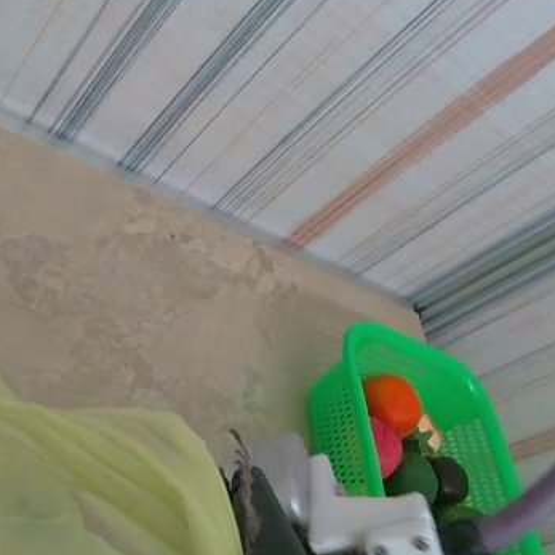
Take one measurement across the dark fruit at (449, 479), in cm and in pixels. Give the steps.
Physical size ≈ 5.0 cm
Edges: (447, 458), (453, 504)
Size in pixels = √((453 − 447)² + (504 − 458)²) = 46 px
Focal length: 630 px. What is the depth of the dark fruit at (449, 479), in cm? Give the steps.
Depth = focal length × physical size ÷ size in pixels = 630 × 5.0 ÷ 46 = 68.5 cm
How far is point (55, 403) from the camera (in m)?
0.49
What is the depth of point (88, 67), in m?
0.61
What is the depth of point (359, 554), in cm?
14.3
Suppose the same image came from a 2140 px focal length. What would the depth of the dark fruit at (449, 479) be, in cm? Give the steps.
Depth = focal length × physical size ÷ size in pixels = 2140 × 5.0 ÷ 46 = 232.6 cm
